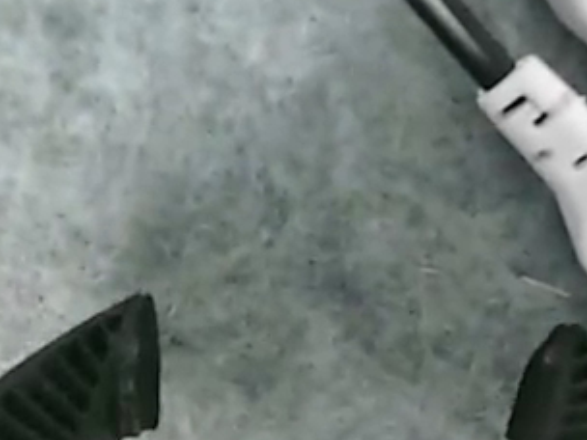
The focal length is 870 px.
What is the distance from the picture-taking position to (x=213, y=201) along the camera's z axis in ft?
0.42

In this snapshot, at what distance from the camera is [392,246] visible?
13.6cm

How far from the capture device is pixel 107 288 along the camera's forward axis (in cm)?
12.9

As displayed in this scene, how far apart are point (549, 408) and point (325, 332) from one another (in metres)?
0.04

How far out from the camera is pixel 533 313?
14.3 centimetres

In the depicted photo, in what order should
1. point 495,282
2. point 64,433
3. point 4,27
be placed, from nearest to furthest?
point 64,433 < point 4,27 < point 495,282

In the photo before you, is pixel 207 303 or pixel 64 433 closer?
pixel 64 433

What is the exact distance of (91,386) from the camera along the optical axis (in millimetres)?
106

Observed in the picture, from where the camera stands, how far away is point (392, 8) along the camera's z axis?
127 mm

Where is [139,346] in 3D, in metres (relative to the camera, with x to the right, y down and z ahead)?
(-0.020, 0.016, 0.113)

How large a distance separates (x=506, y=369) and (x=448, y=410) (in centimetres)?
1.1

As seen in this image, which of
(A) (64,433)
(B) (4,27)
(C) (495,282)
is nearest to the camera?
(A) (64,433)

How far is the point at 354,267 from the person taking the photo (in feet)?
0.45

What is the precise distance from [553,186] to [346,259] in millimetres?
32

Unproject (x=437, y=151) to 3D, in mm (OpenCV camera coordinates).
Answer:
(22, -10, 135)

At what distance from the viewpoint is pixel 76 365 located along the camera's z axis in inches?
4.31

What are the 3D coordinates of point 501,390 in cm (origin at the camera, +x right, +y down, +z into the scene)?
(3.2, 2.7, 14.4)

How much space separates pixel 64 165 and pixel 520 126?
0.217 feet

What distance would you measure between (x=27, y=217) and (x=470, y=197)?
67 mm

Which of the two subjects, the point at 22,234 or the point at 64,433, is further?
the point at 22,234

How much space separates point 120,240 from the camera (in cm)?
12.7

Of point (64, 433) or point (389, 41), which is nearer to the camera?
point (64, 433)
